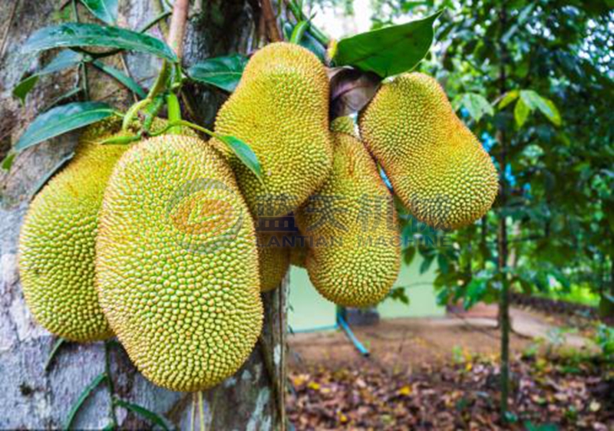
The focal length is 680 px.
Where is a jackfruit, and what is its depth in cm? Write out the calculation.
Location: (179, 264)
Edges: (160, 137), (195, 390)
Apparent span = sqrt((195 - 160)^2 + (390 - 137)^2) = 255 px
Physical span: about 37.3 cm
Depth = focal length * physical span / apparent span = 680 * 37.3 / 255 = 99.5 cm
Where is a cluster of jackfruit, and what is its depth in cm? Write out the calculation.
Location: (203, 215)
Edges: (27, 300), (468, 131)
Apparent span = sqrt((468 - 27)^2 + (300 - 131)^2) = 472 px
Physical span: about 75.8 cm
Depth = focal length * physical span / apparent span = 680 * 75.8 / 472 = 109.2 cm
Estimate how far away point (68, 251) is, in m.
1.07
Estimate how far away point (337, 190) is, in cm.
125.3
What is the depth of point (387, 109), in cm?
128.5
